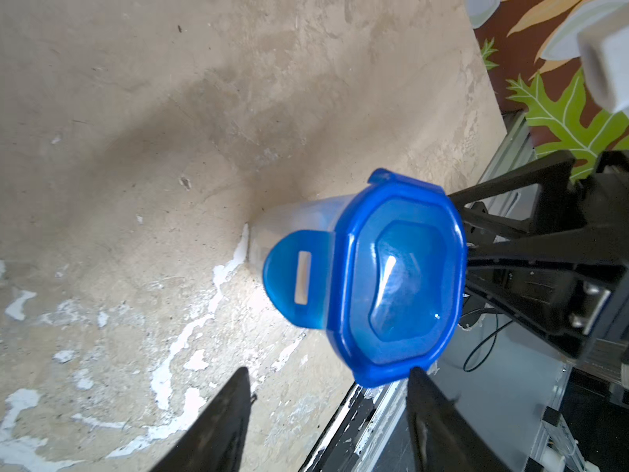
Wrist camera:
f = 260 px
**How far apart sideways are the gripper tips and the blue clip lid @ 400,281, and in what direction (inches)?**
1.2in right, approximately.

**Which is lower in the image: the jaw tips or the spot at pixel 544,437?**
The spot at pixel 544,437 is lower in the image.

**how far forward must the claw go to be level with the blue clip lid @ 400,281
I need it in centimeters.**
Approximately 3.1cm.

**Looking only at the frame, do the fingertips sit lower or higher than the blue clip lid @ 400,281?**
In the frame, the fingertips appear lower than the blue clip lid @ 400,281.

